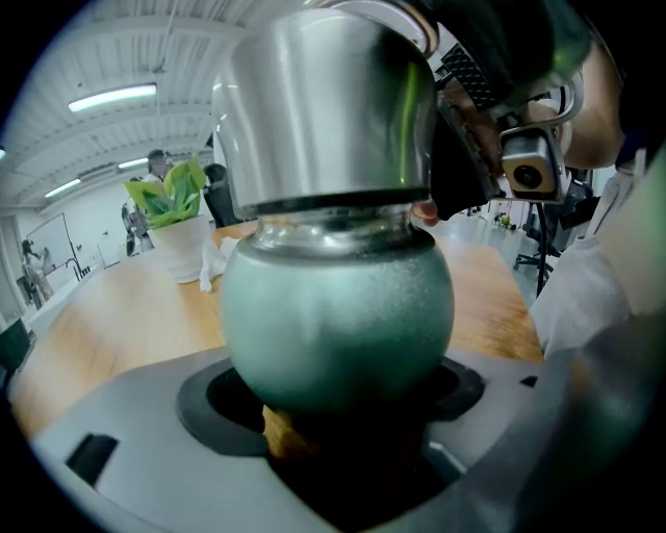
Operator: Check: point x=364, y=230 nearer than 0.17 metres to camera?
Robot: yes
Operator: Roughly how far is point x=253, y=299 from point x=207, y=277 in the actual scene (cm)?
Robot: approx 20.3 centimetres
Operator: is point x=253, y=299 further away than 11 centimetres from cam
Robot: no
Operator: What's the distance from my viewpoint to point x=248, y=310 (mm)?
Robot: I'd estimate 64 millimetres.
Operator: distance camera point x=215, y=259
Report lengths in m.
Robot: Looks like 0.227 metres.
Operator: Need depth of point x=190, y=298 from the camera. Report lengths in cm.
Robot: 17.2 centimetres.
